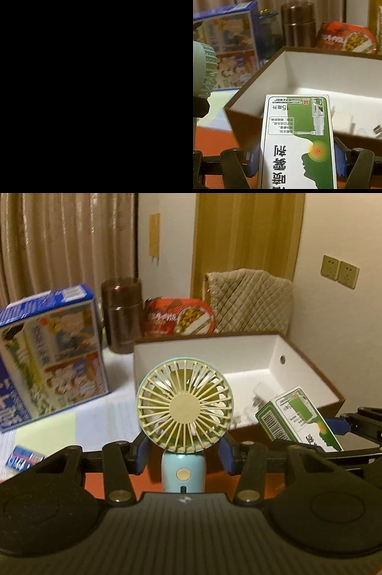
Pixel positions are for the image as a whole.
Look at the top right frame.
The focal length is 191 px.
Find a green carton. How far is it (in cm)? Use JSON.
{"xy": [297, 148], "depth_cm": 11.8}
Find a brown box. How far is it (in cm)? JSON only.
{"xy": [348, 62], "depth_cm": 41.6}
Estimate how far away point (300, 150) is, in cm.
11.7
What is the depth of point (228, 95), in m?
0.505
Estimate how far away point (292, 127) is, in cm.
12.7
